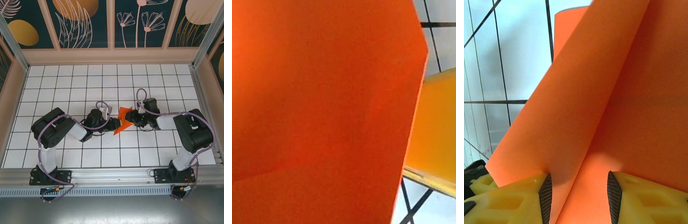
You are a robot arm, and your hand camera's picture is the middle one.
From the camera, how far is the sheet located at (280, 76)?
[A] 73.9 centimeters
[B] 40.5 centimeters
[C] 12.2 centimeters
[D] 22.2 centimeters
[C]
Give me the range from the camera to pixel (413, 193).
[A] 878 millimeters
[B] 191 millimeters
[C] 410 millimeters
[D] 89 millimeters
[B]
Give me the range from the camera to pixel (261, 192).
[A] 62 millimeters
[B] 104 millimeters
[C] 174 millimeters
[B]
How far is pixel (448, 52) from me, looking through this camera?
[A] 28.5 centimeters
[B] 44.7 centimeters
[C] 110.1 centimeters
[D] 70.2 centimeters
[A]
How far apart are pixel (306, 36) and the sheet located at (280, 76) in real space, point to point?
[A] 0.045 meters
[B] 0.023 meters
[B]
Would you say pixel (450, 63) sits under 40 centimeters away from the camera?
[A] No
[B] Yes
[B]
